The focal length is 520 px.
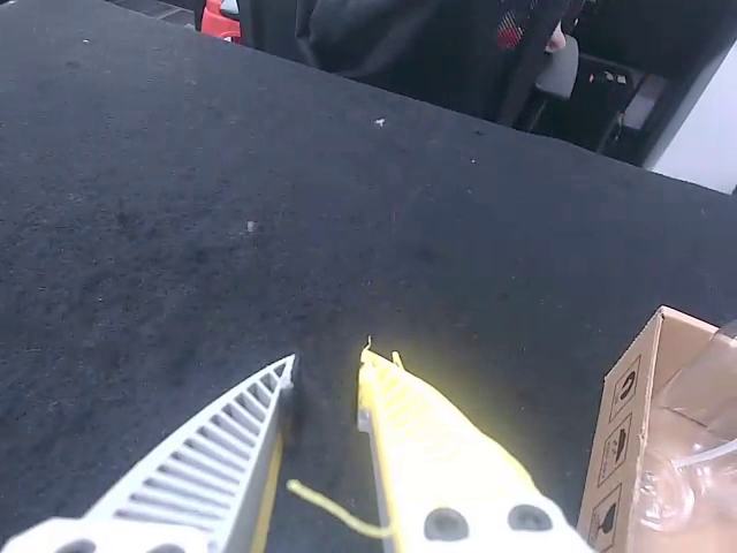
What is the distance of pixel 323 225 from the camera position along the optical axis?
30.9 centimetres

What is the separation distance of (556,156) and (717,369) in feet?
0.723

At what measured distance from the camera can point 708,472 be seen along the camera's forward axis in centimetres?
22.7

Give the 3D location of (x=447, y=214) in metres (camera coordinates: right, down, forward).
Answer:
(0.058, -0.035, 0.332)

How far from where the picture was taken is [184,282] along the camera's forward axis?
265 millimetres

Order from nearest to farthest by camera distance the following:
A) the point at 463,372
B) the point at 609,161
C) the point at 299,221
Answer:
1. the point at 463,372
2. the point at 299,221
3. the point at 609,161

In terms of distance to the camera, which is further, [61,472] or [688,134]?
[688,134]

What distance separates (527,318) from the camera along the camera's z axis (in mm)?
279

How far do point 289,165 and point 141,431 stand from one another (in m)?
0.195

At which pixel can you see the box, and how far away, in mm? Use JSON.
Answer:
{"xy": [629, 425], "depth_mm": 191}

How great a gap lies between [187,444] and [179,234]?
20.8 centimetres

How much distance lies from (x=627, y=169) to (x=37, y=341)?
0.396 m

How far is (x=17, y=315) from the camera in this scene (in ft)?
0.786

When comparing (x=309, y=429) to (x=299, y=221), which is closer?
(x=309, y=429)

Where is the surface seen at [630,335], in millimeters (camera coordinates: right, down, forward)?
(146, 35, 280)

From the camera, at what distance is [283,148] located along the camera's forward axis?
14.13 inches

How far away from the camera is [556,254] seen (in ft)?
1.048

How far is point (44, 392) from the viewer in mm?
216
